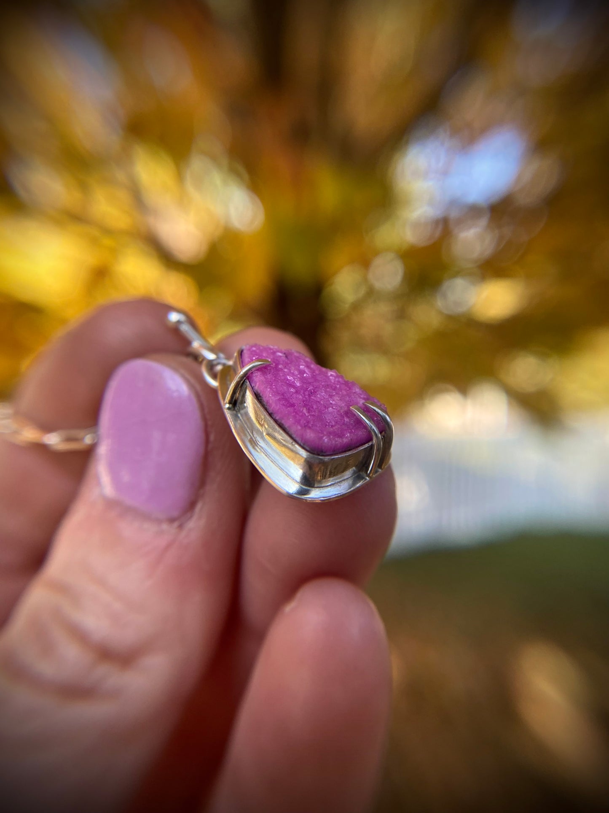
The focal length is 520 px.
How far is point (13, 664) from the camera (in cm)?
5.0
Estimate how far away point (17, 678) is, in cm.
4.9
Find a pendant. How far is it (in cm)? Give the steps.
Pixel: (296, 418)
Opposite edges: (167, 320), (376, 475)
Span in pixels = √((376 − 167)² + (475 − 320)²) = 260 px
Actual span ≈ 2.3 cm
Distance from the camera = focal length × actual span / span in pixels = 520 × 2.3 / 260 = 4.6 cm
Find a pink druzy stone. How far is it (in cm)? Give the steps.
Pixel: (309, 400)
Opposite edges: (241, 351), (368, 441)
Span in pixels = √((368 − 241)² + (441 − 351)²) = 156 px
Actual span ≈ 1.4 cm
Distance from the camera = focal length × actual span / span in pixels = 520 × 1.4 / 156 = 4.7 cm
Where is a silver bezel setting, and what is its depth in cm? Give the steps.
Pixel: (288, 452)
Opposite edges: (218, 395), (368, 479)
Span in pixels = √((368 − 218)² + (479 − 395)²) = 172 px
Actual span ≈ 1.5 cm
Distance from the camera = focal length × actual span / span in pixels = 520 × 1.5 / 172 = 4.5 cm
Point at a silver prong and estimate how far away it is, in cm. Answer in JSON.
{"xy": [385, 434], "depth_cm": 4.7}
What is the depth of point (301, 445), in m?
0.044
